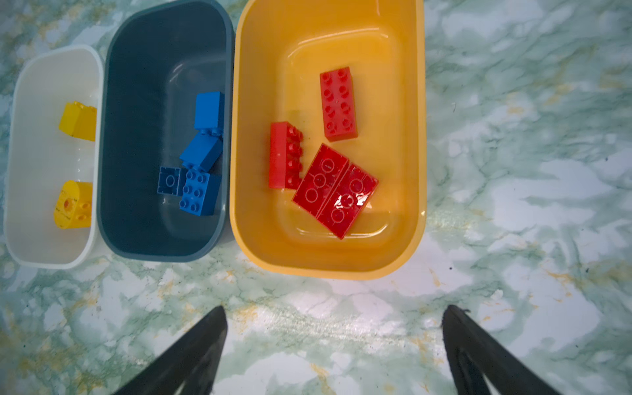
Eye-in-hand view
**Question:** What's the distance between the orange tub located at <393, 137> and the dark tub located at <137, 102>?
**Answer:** Roughly 308 mm in a straight line.

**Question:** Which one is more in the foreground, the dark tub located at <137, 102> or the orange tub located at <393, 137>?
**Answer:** That would be the orange tub.

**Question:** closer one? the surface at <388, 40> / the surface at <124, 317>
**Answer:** The surface at <388, 40> is the nearer one.

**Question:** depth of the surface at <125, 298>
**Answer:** Looks like 307 mm.

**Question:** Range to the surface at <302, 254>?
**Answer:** Roughly 213 mm from the viewpoint.

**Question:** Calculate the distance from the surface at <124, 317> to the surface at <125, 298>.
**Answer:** My estimate is 24 mm.

